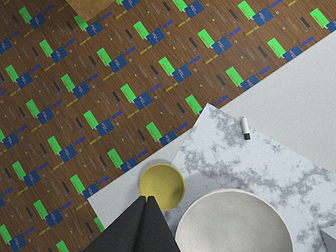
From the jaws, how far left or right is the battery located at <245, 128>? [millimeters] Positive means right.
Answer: +175
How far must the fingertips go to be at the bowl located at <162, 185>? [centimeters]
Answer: 24.6
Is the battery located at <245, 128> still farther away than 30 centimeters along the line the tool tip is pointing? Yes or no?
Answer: No.
